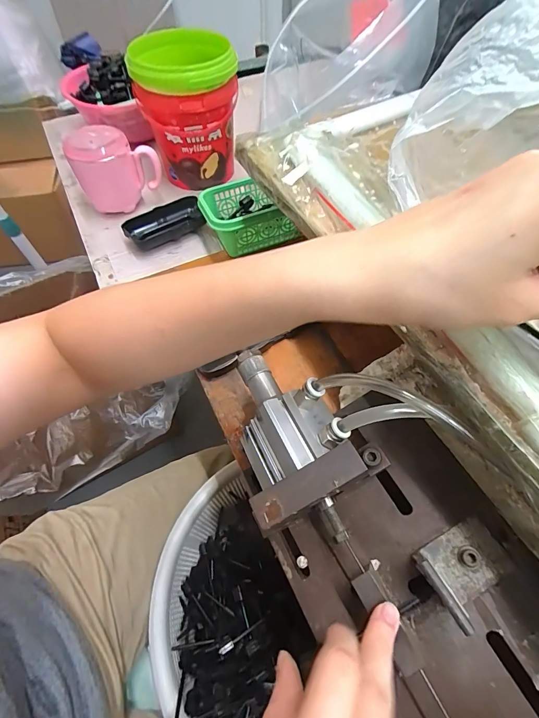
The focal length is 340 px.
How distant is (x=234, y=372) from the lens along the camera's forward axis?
0.353 metres

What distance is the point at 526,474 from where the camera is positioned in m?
0.169

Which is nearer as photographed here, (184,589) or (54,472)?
(184,589)

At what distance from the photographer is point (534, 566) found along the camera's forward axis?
20.8 cm

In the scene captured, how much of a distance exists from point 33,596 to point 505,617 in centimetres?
38.6

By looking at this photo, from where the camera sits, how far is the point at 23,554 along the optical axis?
1.222 feet

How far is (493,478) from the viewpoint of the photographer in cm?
24.3

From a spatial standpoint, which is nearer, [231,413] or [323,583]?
[323,583]

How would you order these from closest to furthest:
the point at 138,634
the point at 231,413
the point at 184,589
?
the point at 231,413, the point at 138,634, the point at 184,589

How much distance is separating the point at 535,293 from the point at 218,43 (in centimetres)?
54.2

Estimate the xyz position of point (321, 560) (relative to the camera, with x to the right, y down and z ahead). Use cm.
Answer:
(3.7, 14.4, 24.2)

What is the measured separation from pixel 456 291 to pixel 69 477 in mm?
721

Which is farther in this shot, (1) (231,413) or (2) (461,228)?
(1) (231,413)

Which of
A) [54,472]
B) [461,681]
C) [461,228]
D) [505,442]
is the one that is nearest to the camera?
[461,228]

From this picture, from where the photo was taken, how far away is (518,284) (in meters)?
0.129

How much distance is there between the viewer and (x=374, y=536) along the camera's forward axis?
23.7 centimetres

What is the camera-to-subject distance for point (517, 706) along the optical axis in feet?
0.617

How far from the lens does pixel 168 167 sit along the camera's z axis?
0.503m

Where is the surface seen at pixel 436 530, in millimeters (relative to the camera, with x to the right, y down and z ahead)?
(112, 115, 229)

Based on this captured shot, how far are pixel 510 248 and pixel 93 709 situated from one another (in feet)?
1.461

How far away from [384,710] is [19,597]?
1.086ft

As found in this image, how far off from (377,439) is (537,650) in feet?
0.467

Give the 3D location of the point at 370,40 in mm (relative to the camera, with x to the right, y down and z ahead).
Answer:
(106, -335, 357)
